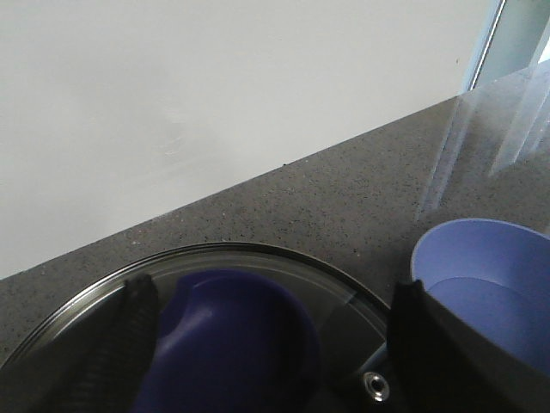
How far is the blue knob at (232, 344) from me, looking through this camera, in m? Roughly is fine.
0.16 meters
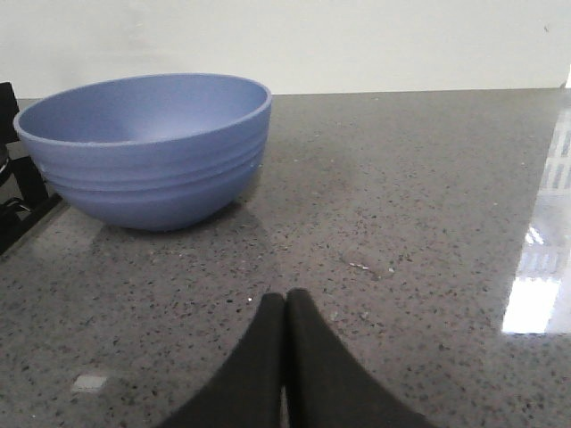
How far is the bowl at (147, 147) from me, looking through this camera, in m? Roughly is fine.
0.21 meters
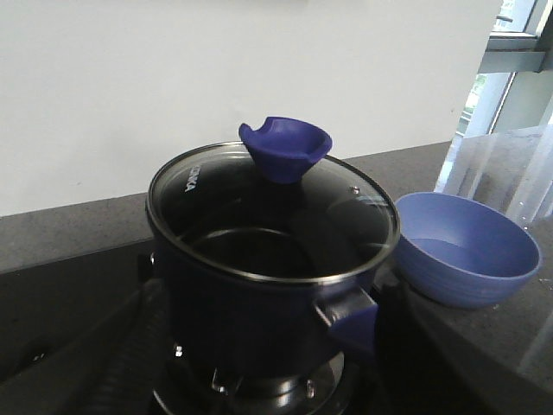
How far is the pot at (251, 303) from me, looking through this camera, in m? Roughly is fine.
0.23 meters
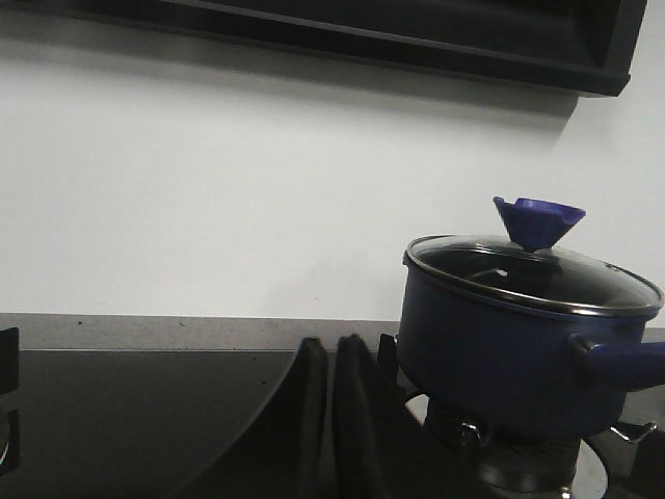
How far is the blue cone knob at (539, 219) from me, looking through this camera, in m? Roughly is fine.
0.34 meters
